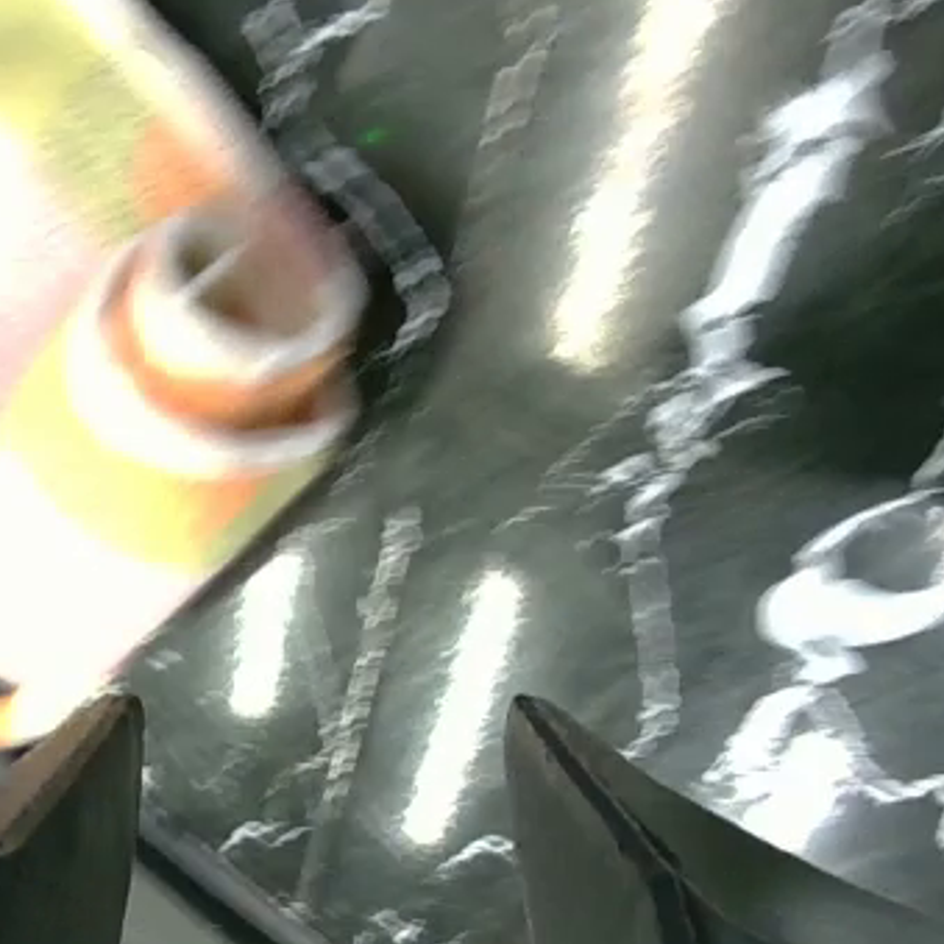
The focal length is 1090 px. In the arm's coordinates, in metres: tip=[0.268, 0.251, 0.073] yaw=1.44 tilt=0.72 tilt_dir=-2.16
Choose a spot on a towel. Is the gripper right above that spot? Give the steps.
Towel: at (90, 304)
Going straight down, the gripper lands at: (550, 524)
Error right in the picture ≈ -0.064 m
Error up in the picture ≈ 0.039 m
Picture right, in the arm's axes = (cos(yaw), sin(yaw)) = (cos(1.44), sin(1.44)) = (0.130, 0.991)
Picture up, in the arm's axes = (-sin(yaw), cos(yaw)) = (-0.991, 0.130)
Move = error right × picture right + error up × picture up = -0.064 × (0.130, 0.991) + 0.039 × (-0.991, 0.130) = (-0.047, -0.058) m
Target = tip + move = (0.268, 0.251) + (-0.047, -0.058) = (0.221, 0.193) m
Distance to move = √((-0.047)² + (-0.058)²) = 0.075 m
Lined up (within 0.02 m)? 0.075 ≥ 0.02, so no
